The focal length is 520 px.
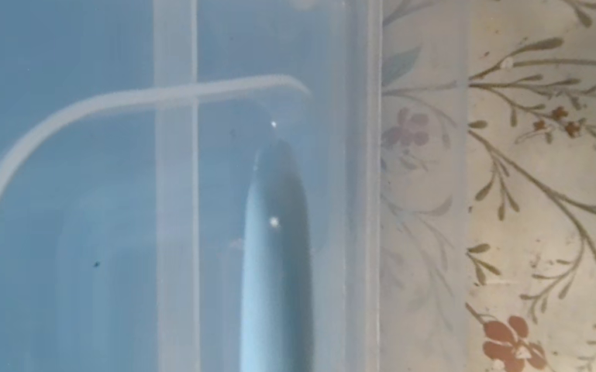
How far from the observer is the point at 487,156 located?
176mm

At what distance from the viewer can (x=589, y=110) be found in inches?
6.25

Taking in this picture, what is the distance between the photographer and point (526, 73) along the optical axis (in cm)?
16.8

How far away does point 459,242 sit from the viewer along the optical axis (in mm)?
181

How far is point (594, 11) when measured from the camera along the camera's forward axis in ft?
0.516

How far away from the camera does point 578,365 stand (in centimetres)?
16.3

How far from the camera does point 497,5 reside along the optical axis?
17.2cm
